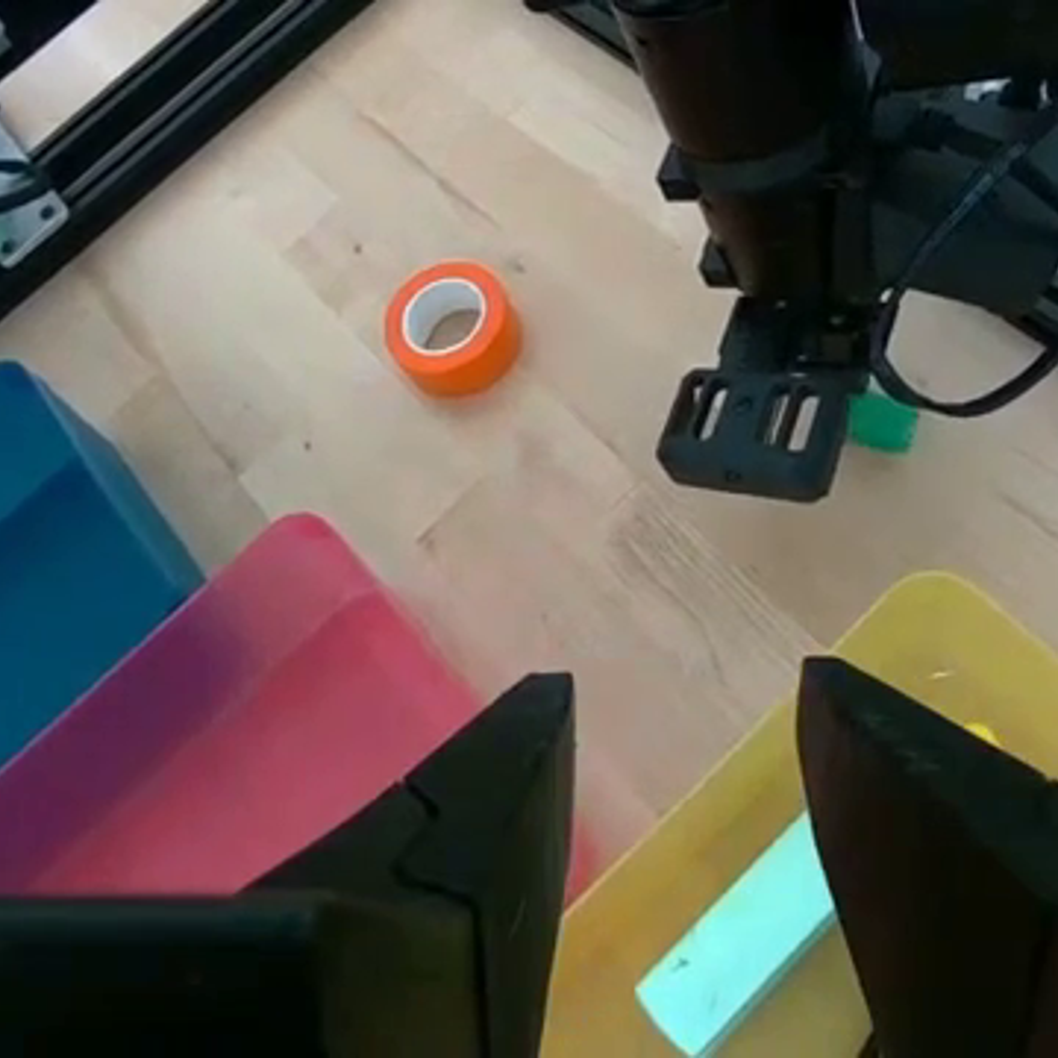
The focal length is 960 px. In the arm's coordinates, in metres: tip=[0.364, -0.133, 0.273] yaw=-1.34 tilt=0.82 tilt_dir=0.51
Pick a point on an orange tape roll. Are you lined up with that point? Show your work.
Orange tape roll: pixel (454, 368)
Spot straight below the gripper: (834, 882)
Gap right in the image ≈ -0.149 m
Gap up in the image ≈ 0.225 m
Image right, in the arm's axes = (cos(yaw), sin(yaw)) = (cos(-1.34), sin(-1.34)) = (0.229, -0.973)
Image up, in the arm's axes = (-sin(yaw), cos(yaw)) = (0.973, 0.229)
Move = gap right · image right + gap up · image up = -0.149 · (0.229, -0.973) + 0.225 · (0.973, 0.229) = (0.185, 0.197) m
Target = tip + move = (0.364, -0.133) + (0.185, 0.197) = (0.549, 0.064) m
Length of the move = √(0.185² + 0.197²) = 0.270 m
Lined up (within 0.02 m)? 0.270 ≥ 0.02, so no
